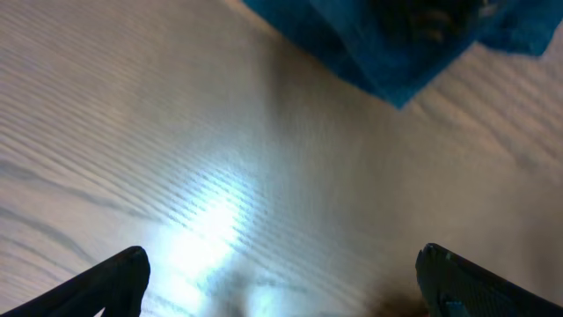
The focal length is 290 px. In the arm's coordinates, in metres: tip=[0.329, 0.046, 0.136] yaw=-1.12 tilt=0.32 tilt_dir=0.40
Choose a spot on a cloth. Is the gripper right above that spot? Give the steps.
Cloth: pixel (332, 26)
Going straight down, the gripper lands at: (279, 176)
Gap right in the picture ~ 0.037 m
Gap up in the picture ~ 0.114 m
Picture right, in the arm's axes = (cos(yaw), sin(yaw)) = (cos(-1.12), sin(-1.12)) = (0.436, -0.900)
Picture up, in the arm's axes = (-sin(yaw), cos(yaw)) = (0.900, 0.436)
Move = gap right * picture right + gap up * picture up = 0.037 * (0.436, -0.900) + 0.114 * (0.900, 0.436) = (0.119, 0.016) m
Target = tip + move = (0.329, 0.046) + (0.119, 0.016) = (0.448, 0.062) m
Distance to move = sqrt(0.119**2 + 0.016**2) = 0.120 m
Lined up (within 0.02 m)? 0.120 >= 0.02, so no
